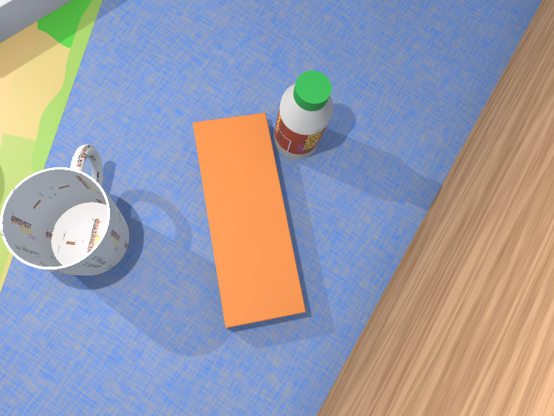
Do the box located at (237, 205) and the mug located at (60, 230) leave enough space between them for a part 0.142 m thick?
No.
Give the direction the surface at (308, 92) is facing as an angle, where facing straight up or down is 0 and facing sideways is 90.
0°.
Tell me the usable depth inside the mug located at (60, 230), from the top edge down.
0.081 m.
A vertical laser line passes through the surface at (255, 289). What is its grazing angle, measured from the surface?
90°.
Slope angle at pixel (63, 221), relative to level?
1°.
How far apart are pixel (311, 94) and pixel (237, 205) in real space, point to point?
0.122 m.
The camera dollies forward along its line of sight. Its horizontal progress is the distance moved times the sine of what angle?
16°.
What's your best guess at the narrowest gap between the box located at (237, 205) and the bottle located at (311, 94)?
0.006 m.
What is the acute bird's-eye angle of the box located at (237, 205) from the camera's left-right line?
79°.
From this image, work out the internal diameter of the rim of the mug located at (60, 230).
0.075 m.
